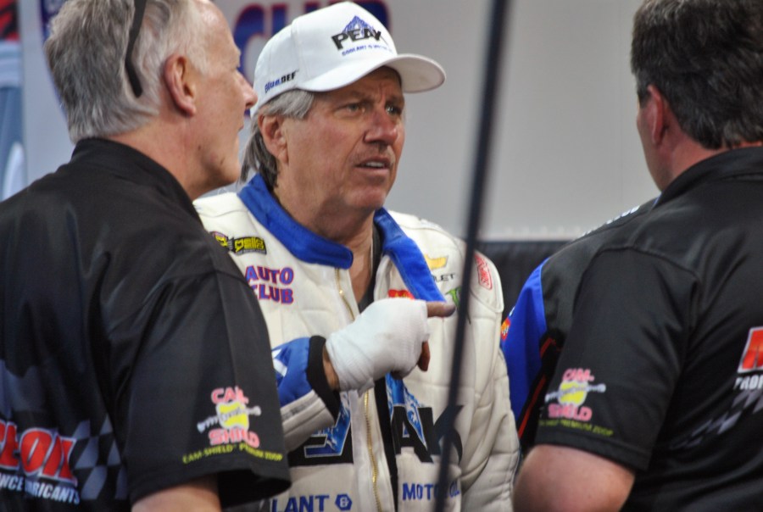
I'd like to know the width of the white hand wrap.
0.3 ft wide.
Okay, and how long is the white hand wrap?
close to 0.4 ft
